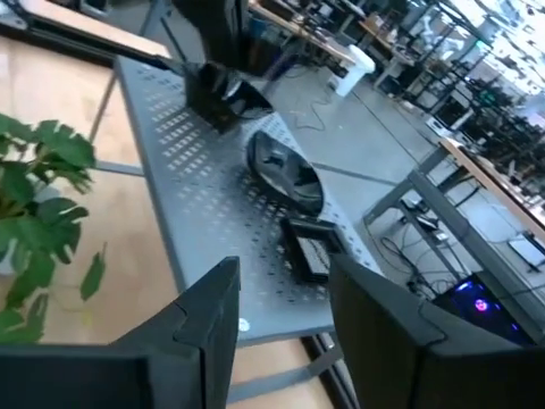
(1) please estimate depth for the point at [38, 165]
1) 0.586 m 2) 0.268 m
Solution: 2
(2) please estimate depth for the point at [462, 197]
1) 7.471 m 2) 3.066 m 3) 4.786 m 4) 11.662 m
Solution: 2
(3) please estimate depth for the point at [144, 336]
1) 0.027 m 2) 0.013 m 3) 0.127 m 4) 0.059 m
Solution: 4
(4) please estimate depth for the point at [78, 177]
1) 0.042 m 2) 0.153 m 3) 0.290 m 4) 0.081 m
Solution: 3
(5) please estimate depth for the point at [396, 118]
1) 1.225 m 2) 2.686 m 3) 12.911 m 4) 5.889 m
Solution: 4
